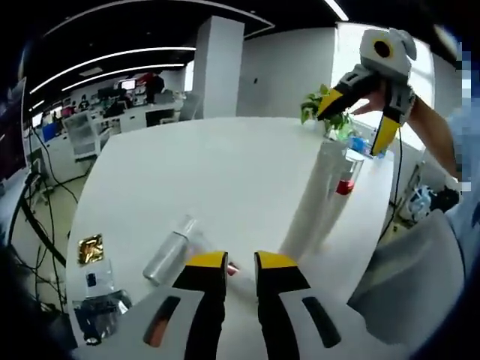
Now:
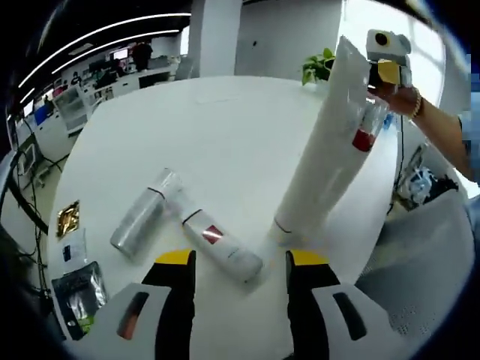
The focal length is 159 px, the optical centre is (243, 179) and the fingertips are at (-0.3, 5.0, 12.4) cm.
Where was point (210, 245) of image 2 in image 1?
[230, 276]
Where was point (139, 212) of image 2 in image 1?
[168, 251]
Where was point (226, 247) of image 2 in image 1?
[241, 278]
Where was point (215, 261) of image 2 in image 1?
[233, 288]
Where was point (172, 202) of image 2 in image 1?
[194, 243]
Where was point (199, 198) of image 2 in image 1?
[215, 240]
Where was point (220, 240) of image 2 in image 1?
[237, 272]
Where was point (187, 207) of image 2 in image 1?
[207, 247]
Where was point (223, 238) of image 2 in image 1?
[239, 271]
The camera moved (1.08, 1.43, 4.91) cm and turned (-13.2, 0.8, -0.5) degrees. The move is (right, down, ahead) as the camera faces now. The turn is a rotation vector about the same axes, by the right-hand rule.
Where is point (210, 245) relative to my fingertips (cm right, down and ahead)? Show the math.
Same point in image 1: (230, 276)
Lens distortion: large, but it has little effect on this depth
Without the rotation = (230, 276) rotated by (13.2, -0.8, 0.5) degrees = (229, 231)
Disparity in x = 229 − 210 = 19 px
Pixels from centre = 229 − 243 = -14 px
Depth = (focal length × move right − pixels from centre × move ahead) ÷ disparity = (159 × 1.08 − (-14) × 4.91) ÷ 19 = (171.72 − (-68.74)) ÷ 19 = 240.46 ÷ 19 = 12.7 cm
Right of the camera ≈ -2.8 cm
Down from the camera ≈ 5.6 cm
From the fingertips = (right, down, depth) − fingertips = (-2.8, 5.6, 12.7) − (-0.3, 5.0, 12.4) = (-2.5, 0.6, 0.3) cm
Would closing now pinch that exact spot? maybe
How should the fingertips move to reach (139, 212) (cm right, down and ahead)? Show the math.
Same point in image 1: (168, 251)
Lens distortion: too large to triangulate
Estimated depth ≈ 14.1 cm
Right of the camera ≈ -11.0 cm
Down from the camera ≈ 3.5 cm
From the fingertips = (right, down, depth) − fingertips = (-11.0, 3.5, 14.1) − (-0.3, 5.0, 12.4) = (-10.7, -1.5, 1.7) cm
Would closing now pinch that exact spot? no
